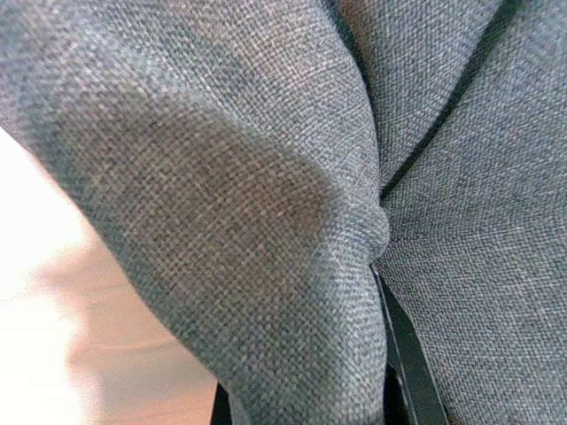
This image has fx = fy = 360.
What depth would a depth sensor at the camera report for the point at [395, 168]? (in cm) Roughly is fine. Digits only. 8
What's the depth to the point at [69, 334]? (in cm) Roughly is fine. Digits only. 15
Say which is more distant from the camera: the point at [467, 155] or the point at [64, 283]. point at [64, 283]
Between the point at [310, 129] and the point at [51, 320], which is nearer the lens? point at [310, 129]
Could you estimate how far the point at [447, 323] is from the camera? (in cm) Roughly is fine. Digits only. 8
